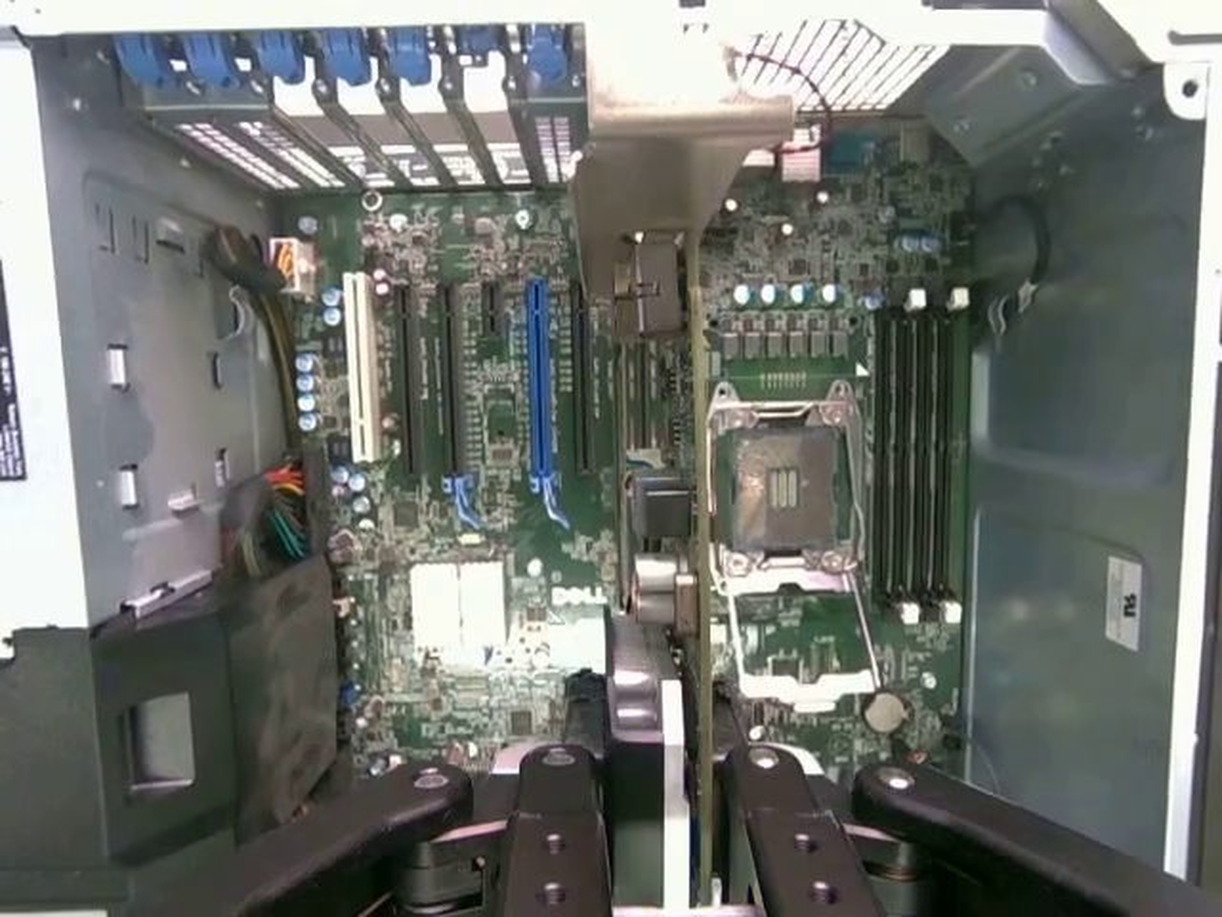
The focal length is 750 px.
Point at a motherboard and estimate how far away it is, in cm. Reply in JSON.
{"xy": [485, 411], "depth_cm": 35.8}
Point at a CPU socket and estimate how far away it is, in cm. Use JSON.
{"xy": [787, 459], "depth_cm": 36.1}
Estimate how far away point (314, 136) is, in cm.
27.3
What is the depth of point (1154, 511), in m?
0.23
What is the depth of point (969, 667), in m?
0.37
